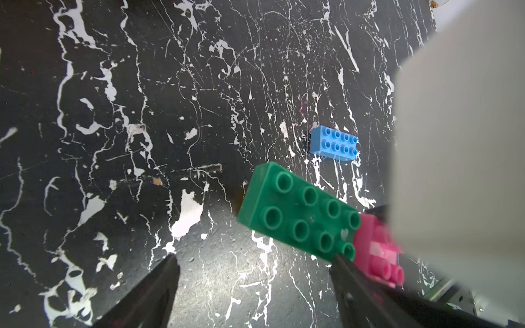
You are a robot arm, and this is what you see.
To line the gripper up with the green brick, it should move 14 mm to the right and 29 mm up.
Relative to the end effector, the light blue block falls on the right.
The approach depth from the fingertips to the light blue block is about 158 mm.
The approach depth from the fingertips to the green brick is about 6 mm.
